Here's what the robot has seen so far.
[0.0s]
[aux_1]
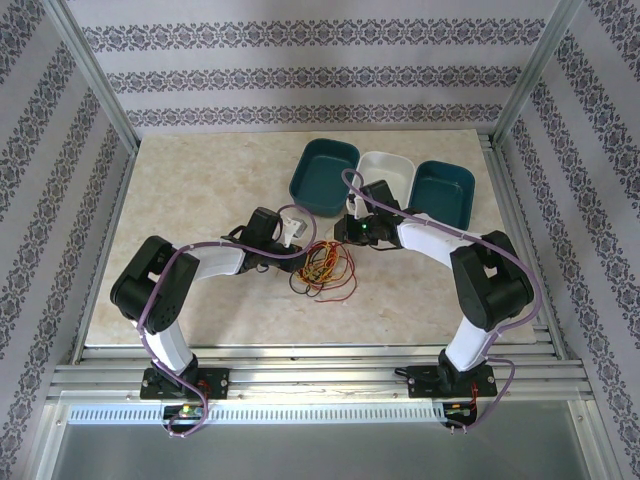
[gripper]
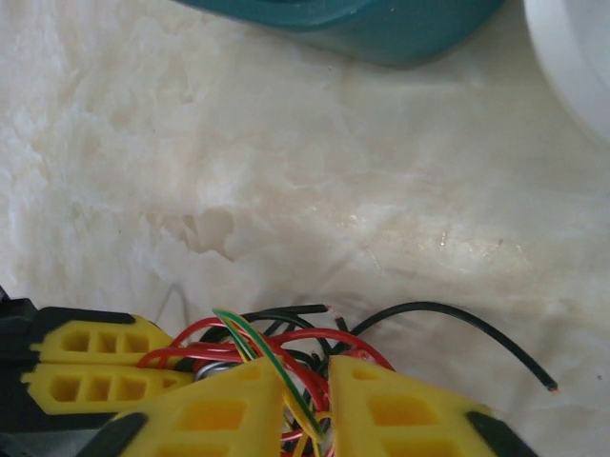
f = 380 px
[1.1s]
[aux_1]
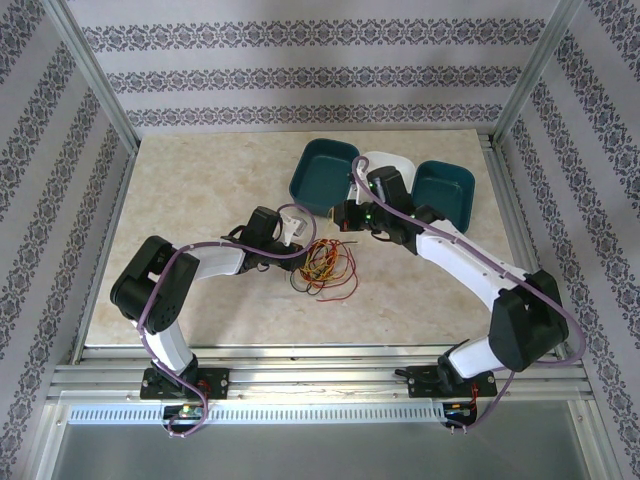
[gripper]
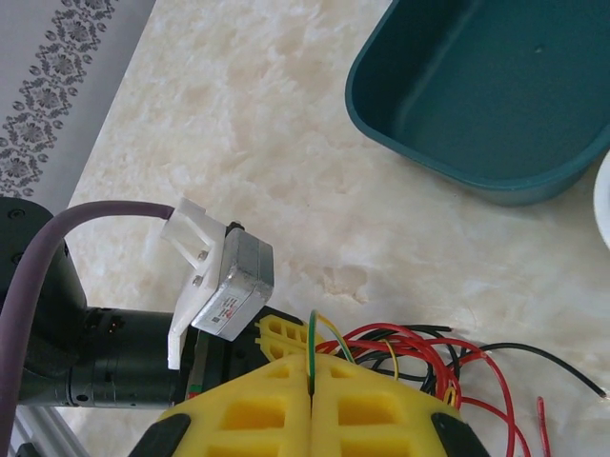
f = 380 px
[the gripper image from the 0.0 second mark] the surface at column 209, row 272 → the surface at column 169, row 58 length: 13.0 centimetres
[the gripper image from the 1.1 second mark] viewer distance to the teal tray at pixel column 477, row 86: 27.8 centimetres
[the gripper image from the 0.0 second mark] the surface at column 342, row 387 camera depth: 7.3 centimetres
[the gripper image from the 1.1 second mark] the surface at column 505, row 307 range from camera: 23.3 centimetres
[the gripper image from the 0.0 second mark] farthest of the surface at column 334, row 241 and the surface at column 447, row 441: The surface at column 334, row 241
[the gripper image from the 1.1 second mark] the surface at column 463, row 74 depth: 28.6 centimetres
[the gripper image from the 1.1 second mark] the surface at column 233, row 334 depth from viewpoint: 19.0 centimetres
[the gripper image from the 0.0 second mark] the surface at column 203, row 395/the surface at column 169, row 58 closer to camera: The surface at column 203, row 395
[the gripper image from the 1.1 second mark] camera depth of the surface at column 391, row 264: 28.1 centimetres
